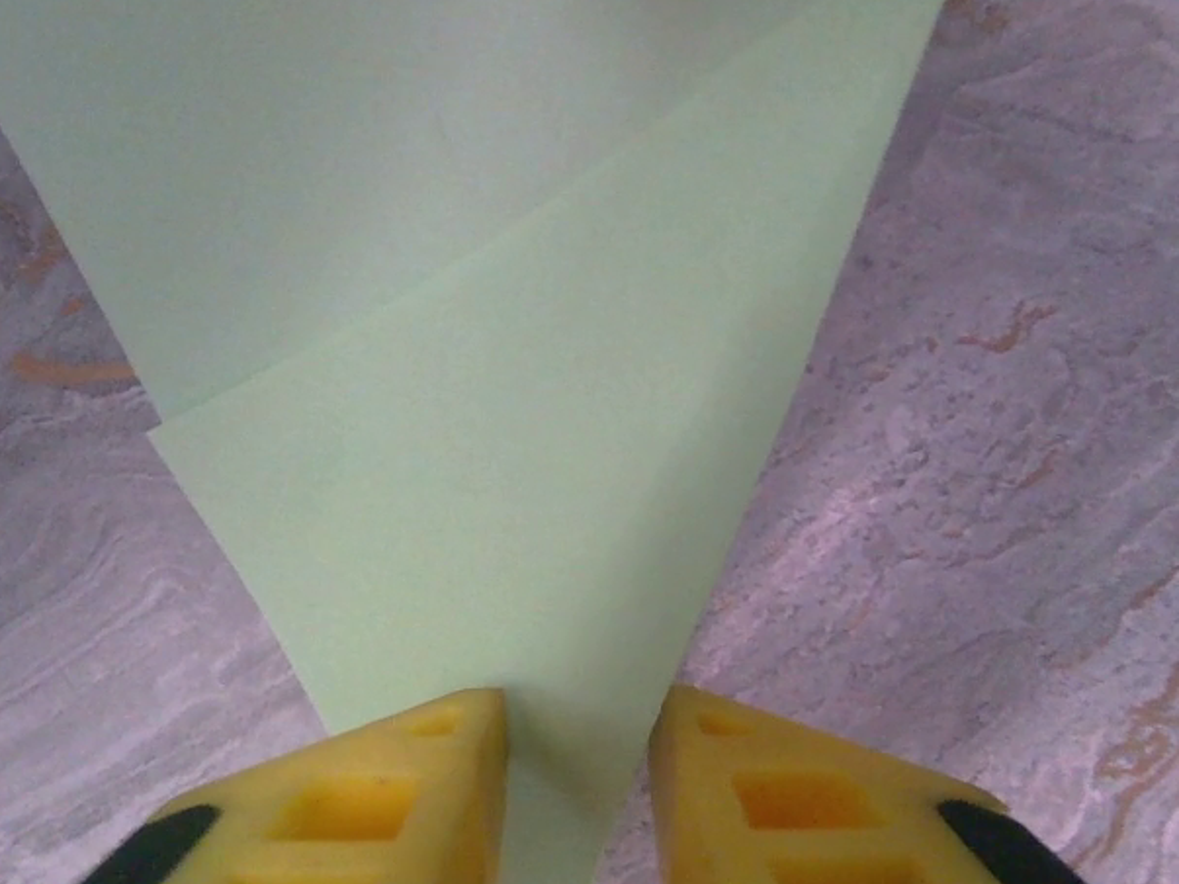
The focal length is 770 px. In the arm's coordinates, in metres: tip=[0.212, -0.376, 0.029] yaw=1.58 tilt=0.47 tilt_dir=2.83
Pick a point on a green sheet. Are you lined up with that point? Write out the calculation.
Green sheet: pixel (513, 364)
Where the gripper would land: (563, 706)
Error right in the image ≈ -0.007 m
Error up in the image ≈ 0.045 m
Image right, in the arm's axes = (cos(yaw), sin(yaw)) = (cos(1.58), sin(1.58)) = (-0.009, 1.000)
Image up, in the arm's axes = (-sin(yaw), cos(yaw)) = (-1.000, -0.009)
Move = error right × image right + error up × image up = -0.007 × (-0.009, 1.000) + 0.045 × (-1.000, -0.009) = (-0.045, -0.007) m
Target = tip + move = (0.212, -0.376) + (-0.045, -0.007) = (0.167, -0.383) m
Length of the move = √((-0.045)² + (-0.007)²) = 0.046 m
Lined up (within 0.02 m)? 0.046 ≥ 0.02, so no
